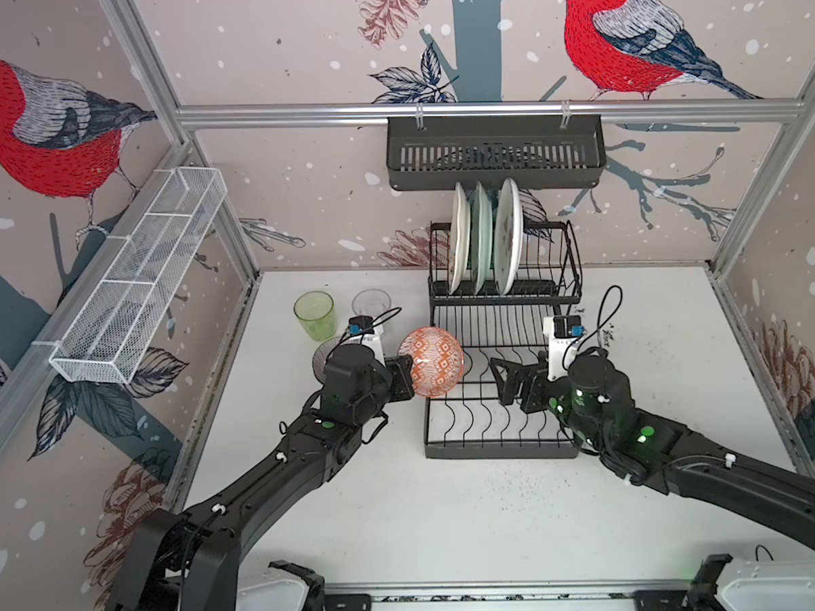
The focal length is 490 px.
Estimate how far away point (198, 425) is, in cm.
102.2
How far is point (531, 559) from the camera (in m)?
0.809
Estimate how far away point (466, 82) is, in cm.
94.2
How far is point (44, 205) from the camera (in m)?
0.682
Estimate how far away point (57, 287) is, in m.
0.703
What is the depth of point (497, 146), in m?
1.068
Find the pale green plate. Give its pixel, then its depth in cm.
(481, 221), 77.9 cm
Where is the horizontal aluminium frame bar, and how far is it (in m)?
(187, 114), 0.944 m
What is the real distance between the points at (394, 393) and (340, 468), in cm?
15.9
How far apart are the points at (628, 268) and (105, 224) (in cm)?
110.4
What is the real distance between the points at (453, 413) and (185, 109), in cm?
77.6
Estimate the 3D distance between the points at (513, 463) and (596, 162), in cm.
59.2
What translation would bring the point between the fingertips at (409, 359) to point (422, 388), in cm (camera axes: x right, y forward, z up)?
2.6, -2.8, -4.6
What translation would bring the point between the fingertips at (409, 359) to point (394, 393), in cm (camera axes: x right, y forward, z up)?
-1.4, -9.4, -4.4
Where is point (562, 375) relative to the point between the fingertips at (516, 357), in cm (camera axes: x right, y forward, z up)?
5.5, -8.9, -1.6
